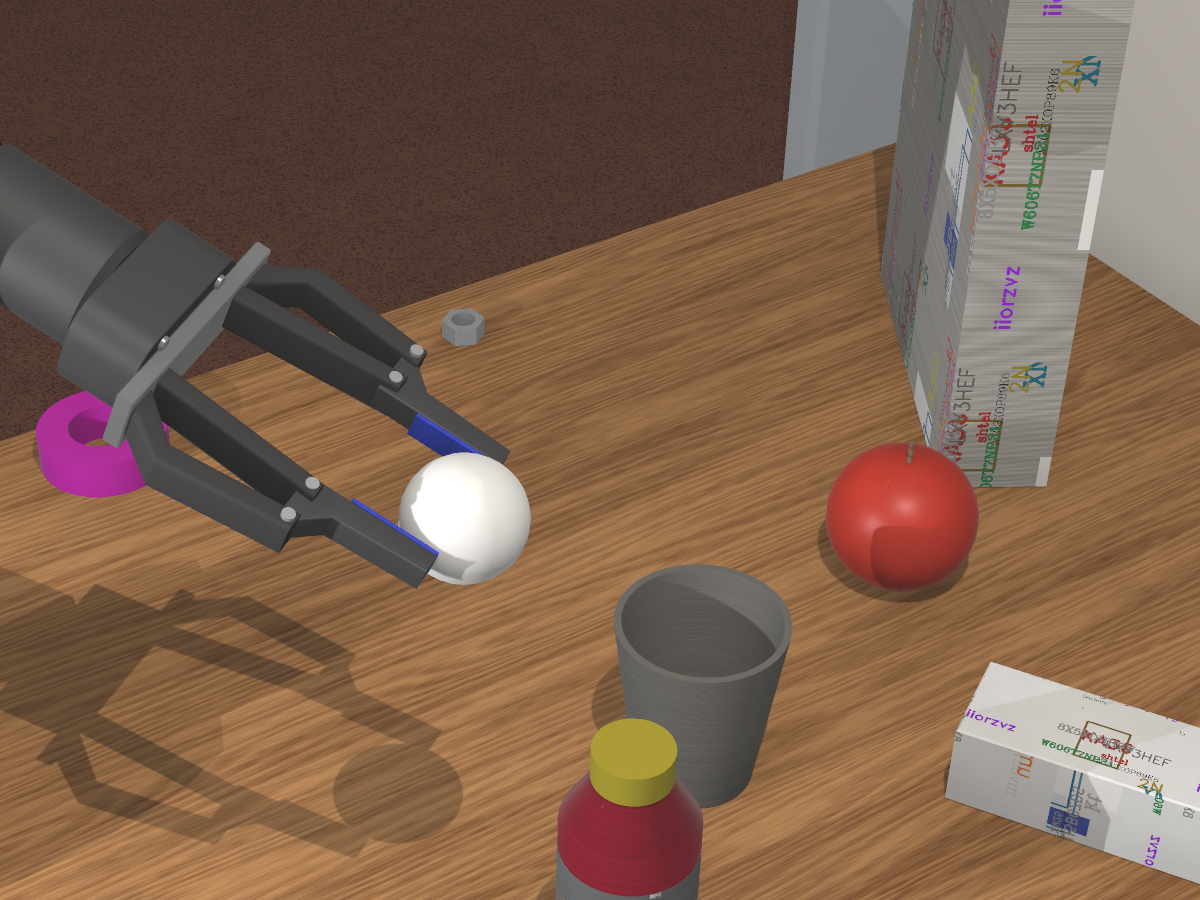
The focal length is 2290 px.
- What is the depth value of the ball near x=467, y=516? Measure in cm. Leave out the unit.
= 72.1
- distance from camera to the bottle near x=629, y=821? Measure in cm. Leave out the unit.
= 79.0
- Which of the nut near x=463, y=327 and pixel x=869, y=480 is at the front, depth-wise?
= pixel x=869, y=480
